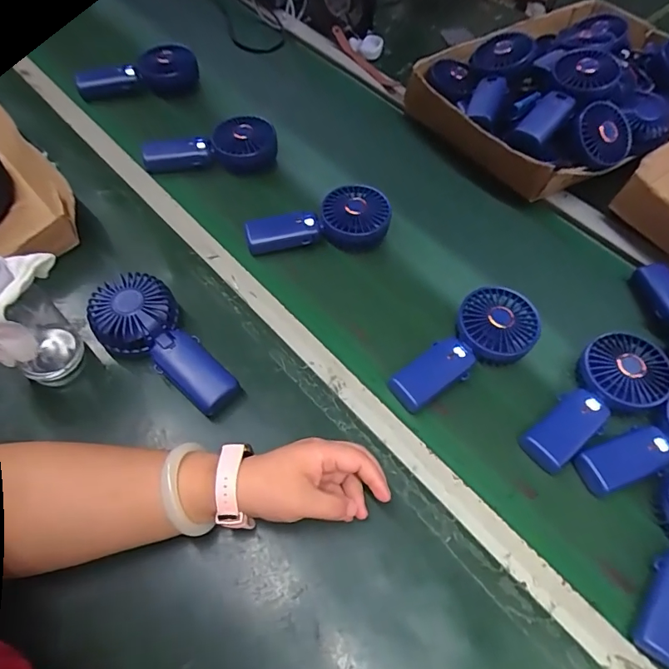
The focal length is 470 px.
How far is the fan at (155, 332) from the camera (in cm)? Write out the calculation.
Edges: (112, 280), (214, 418)
Real size ≈ 17.2 cm
Size in pixels = sqrt((214 - 112)^2 + (418 - 280)^2) = 172 px
Depth = focal length * real size / size in pixels = 470 * 17.2 / 172 = 47.0 cm
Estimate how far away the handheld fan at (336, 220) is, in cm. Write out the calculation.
Edges: (245, 223), (391, 216)
Real size ≈ 18.3 cm
Size in pixels = sqrt((391 - 245)^2 + (223 - 216)^2) = 146 px
Depth = focal length * real size / size in pixels = 470 * 18.3 / 146 = 58.9 cm
